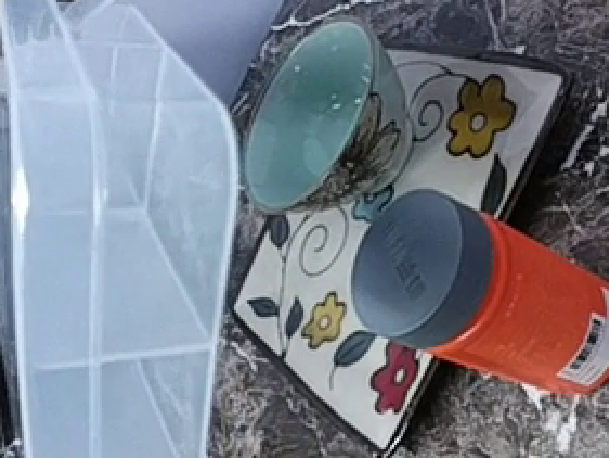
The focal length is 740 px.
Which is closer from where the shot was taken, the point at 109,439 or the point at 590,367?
the point at 109,439

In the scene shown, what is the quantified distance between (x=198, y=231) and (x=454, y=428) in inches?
11.49

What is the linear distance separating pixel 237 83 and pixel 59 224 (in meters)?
0.693

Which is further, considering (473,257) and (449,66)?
(449,66)

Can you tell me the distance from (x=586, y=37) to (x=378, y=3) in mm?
219

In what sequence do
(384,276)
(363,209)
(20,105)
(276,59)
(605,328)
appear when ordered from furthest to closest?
1. (276,59)
2. (363,209)
3. (605,328)
4. (384,276)
5. (20,105)

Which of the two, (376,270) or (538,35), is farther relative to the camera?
(538,35)

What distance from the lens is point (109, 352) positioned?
0.240 feet

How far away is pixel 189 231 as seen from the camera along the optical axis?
0.072 metres

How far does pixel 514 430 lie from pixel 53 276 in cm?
27.8

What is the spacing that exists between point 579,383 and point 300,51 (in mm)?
267

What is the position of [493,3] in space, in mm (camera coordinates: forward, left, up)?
(428, -113, 137)

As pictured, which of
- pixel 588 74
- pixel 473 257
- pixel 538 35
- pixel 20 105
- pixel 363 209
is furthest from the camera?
pixel 363 209

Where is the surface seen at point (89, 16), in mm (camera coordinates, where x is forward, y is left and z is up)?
(97, 30, 29)

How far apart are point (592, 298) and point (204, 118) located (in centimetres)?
22.7

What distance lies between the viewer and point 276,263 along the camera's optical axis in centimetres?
49.8

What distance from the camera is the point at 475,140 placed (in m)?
0.381

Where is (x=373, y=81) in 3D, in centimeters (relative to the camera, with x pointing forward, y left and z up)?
(36.8, -3.5, 7.4)

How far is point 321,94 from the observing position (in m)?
0.446

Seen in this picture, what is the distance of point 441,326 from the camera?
22.6 cm

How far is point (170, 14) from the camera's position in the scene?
697 millimetres

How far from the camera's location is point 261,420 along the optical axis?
0.471 meters

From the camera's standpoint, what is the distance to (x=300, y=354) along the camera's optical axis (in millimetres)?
431
